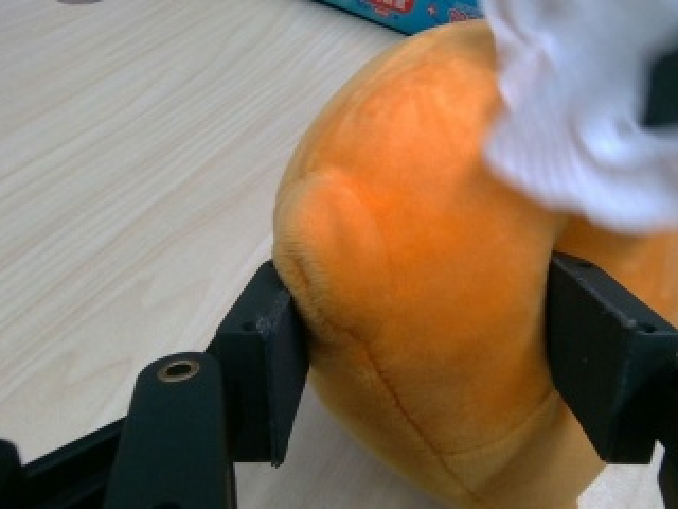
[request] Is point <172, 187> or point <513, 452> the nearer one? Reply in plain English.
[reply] Should be point <513, 452>.
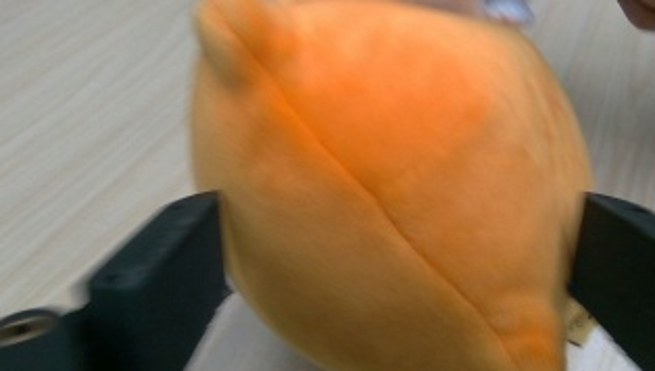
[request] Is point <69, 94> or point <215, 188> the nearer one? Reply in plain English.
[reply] Should be point <215, 188>.
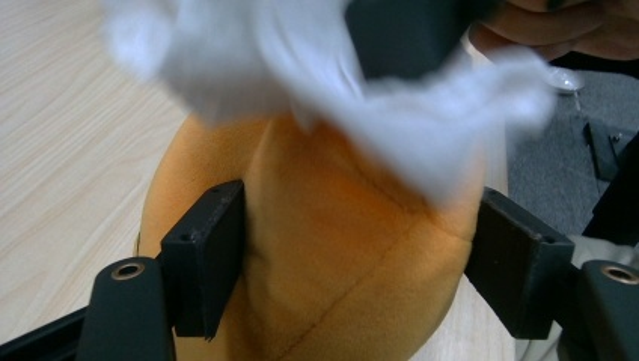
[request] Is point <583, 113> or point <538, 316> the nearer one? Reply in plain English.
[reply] Should be point <538, 316>.
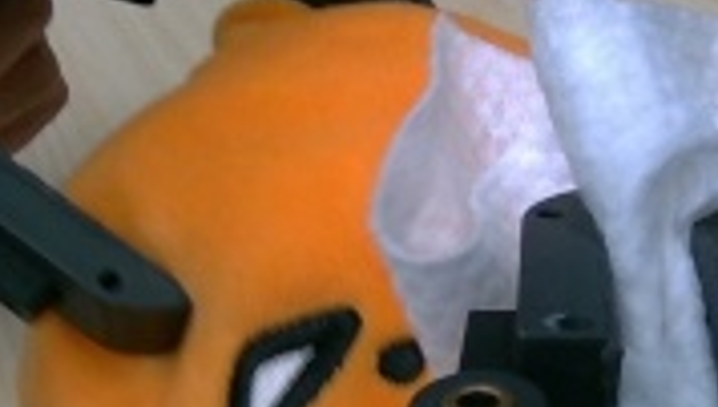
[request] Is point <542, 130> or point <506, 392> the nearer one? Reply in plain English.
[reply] Should be point <506, 392>.
